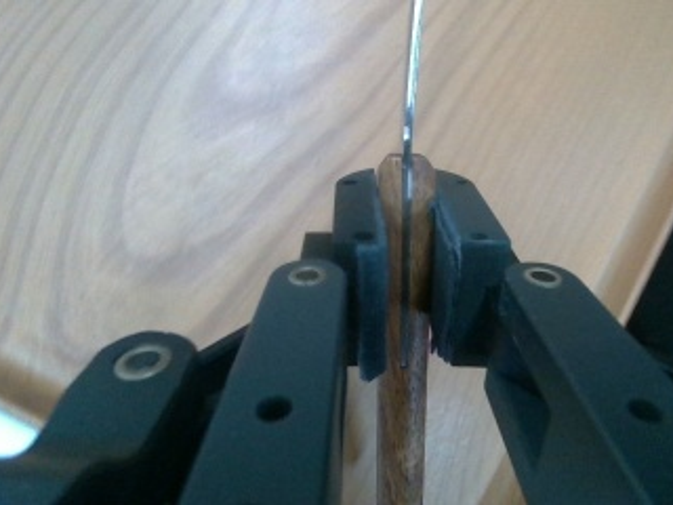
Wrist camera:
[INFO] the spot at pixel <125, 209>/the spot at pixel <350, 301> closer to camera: The spot at pixel <350, 301>.
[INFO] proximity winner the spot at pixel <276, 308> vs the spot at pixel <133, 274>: The spot at pixel <276, 308>.
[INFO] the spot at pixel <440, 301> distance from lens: 8.8 cm.
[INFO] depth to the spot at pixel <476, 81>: 15.4 cm.
